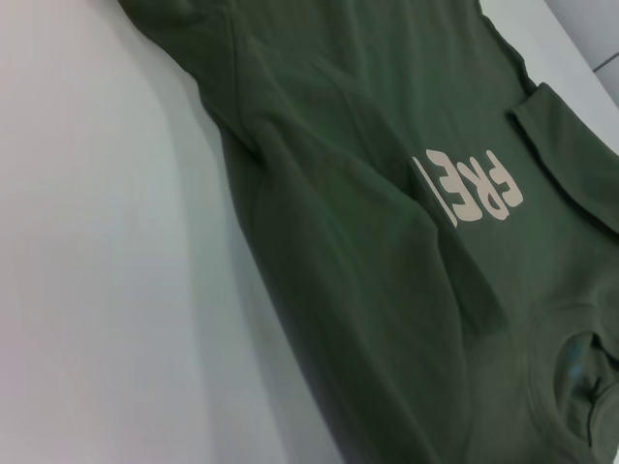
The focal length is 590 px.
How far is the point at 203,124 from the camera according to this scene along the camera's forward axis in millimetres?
260

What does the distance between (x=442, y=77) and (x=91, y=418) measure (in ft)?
1.21

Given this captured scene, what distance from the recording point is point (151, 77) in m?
0.25

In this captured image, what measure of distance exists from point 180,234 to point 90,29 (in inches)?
3.81

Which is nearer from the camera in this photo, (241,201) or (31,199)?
(31,199)

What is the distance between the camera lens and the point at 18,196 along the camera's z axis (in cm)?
18.6

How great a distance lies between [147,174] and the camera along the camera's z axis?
0.22 m

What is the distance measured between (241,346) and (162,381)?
35mm

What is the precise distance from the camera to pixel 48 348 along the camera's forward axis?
168 millimetres

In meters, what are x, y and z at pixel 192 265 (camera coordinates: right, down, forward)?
(-0.043, 0.012, 0.216)

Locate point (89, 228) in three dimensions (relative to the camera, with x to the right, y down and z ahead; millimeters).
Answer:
(-73, -1, 196)

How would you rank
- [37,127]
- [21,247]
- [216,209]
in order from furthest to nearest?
[216,209], [37,127], [21,247]

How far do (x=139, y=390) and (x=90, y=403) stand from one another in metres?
0.02

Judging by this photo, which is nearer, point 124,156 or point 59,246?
point 59,246

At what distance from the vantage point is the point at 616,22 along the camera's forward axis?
2.878 feet

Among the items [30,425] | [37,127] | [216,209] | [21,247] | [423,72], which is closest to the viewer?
[30,425]

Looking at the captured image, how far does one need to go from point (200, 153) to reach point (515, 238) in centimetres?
24.1

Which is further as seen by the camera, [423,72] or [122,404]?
[423,72]

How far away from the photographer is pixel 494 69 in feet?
1.72

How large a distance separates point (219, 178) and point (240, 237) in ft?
0.09

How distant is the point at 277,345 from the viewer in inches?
8.82

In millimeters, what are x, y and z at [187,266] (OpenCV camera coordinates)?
(-44, 13, 214)

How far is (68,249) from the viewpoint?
7.38 inches
